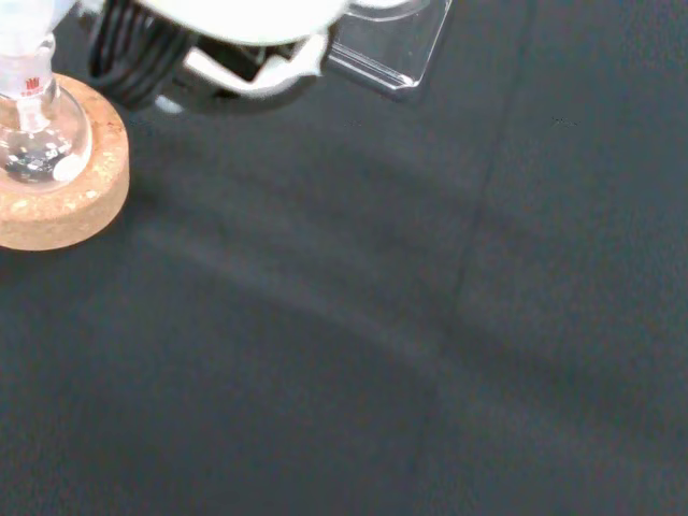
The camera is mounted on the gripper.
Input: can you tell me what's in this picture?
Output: a mostly empty dark surface with a glass flask sitting on a cork ring at the left, part of a black and white device at the top, and a clear plastic item next to it.
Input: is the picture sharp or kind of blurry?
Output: a bit blurry and grainy
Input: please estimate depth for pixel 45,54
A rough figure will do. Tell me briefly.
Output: Measured from the camera, pixel 45,54 is 9 inches away.
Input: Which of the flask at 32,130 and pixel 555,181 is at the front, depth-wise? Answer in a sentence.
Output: Of the two, the flask at 32,130 and pixel 555,181, the one nearest the camera is the flask at 32,130.
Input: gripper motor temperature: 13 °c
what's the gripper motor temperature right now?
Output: the gripper motor is at 13 °c.
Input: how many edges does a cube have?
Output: a cube has 12 edges.
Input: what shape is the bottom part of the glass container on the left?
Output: it's rounded, like a bulb.
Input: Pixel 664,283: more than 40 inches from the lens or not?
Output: No
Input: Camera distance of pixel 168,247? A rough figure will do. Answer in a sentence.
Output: The estimated depth of pixel 168,247 from the camera is 12 inches.
